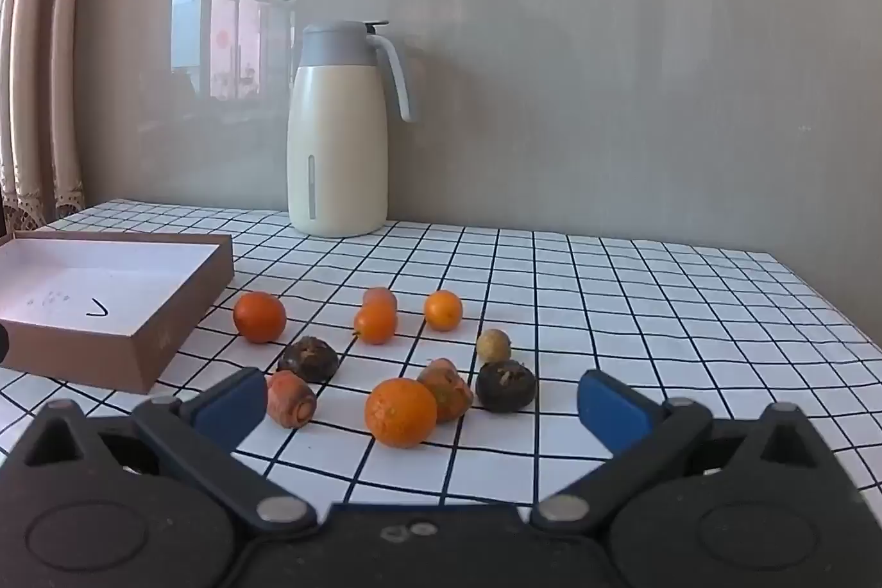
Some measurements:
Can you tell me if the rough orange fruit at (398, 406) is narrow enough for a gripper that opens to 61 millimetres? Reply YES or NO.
YES
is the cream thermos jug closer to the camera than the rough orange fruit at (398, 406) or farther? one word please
farther
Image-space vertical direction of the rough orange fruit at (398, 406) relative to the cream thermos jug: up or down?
down
